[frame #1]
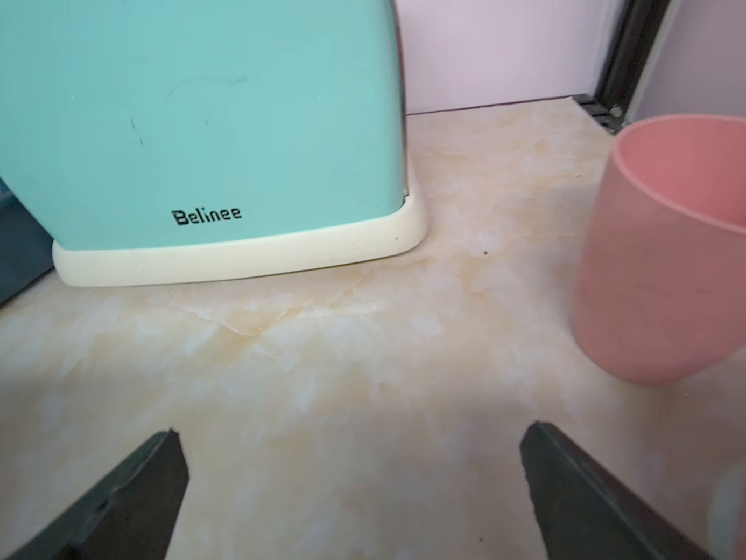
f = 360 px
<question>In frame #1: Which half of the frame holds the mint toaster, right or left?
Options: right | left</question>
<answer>left</answer>
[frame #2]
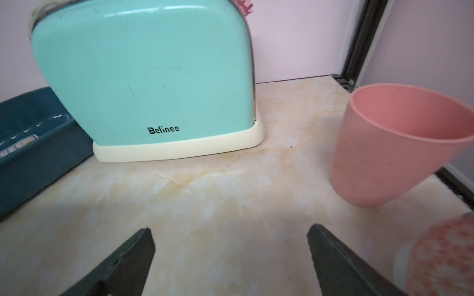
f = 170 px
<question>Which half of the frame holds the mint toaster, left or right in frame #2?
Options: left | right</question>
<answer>left</answer>
